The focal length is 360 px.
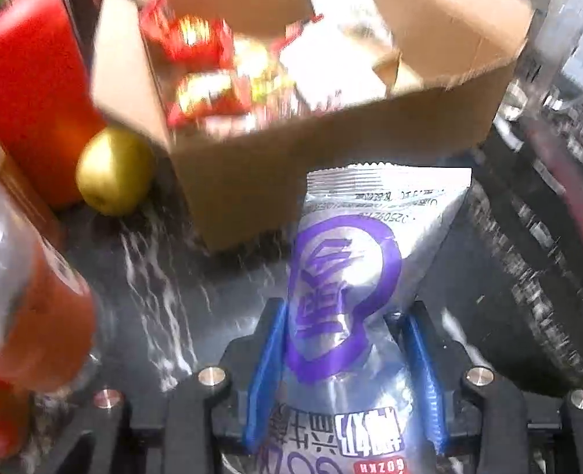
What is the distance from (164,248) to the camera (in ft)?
0.72

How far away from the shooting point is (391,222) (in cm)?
10.0

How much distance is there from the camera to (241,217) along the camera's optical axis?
0.642ft

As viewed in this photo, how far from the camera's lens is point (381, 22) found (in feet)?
0.95

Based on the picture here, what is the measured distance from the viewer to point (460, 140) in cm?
23.4

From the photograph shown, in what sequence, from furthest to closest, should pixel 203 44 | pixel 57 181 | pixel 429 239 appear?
1. pixel 203 44
2. pixel 57 181
3. pixel 429 239

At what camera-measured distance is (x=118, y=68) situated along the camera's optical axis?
0.15m

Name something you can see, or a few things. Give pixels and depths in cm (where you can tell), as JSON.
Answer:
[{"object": "red canister", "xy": [30, 85]}, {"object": "purple logo", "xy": [348, 253], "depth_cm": 9.7}, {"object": "open cardboard box", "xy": [332, 160]}, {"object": "yellow fruit", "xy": [114, 172], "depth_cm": 19.9}]

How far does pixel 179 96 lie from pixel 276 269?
141 millimetres

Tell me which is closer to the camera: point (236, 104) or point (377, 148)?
point (377, 148)

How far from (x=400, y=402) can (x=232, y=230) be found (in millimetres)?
144

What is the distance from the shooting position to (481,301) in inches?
7.35

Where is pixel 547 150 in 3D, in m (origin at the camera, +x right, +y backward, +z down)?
(0.083, -0.092, -0.028)

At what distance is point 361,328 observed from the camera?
0.09 metres

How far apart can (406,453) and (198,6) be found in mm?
367

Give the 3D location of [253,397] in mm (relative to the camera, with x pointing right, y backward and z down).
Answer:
(-10, -77, 37)

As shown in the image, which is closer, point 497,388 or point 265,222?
point 497,388

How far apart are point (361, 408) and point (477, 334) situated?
0.13 metres
